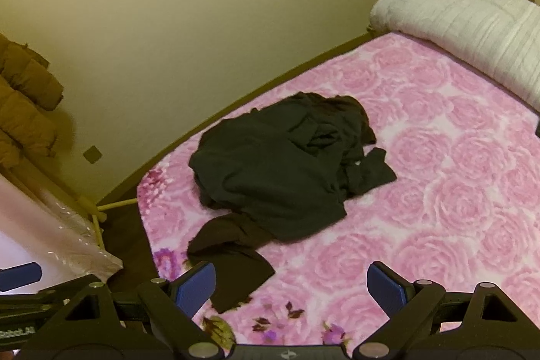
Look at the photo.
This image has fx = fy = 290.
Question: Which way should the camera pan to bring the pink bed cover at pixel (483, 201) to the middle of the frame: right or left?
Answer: Right.

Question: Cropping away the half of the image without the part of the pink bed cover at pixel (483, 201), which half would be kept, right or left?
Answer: Right.

